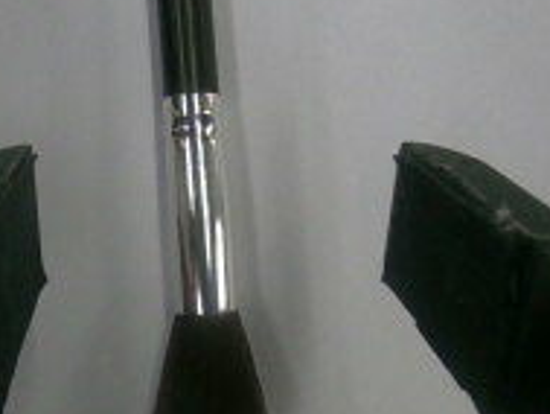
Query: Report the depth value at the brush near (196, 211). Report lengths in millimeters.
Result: Maybe 138 millimeters.
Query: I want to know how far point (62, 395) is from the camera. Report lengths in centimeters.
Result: 13.7 centimeters.
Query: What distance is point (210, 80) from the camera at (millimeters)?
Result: Somewhere near 134 millimeters.
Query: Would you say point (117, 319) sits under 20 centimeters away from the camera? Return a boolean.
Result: True
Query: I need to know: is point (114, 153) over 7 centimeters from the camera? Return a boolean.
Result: True
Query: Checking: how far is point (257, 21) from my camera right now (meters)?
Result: Close to 0.144 meters.
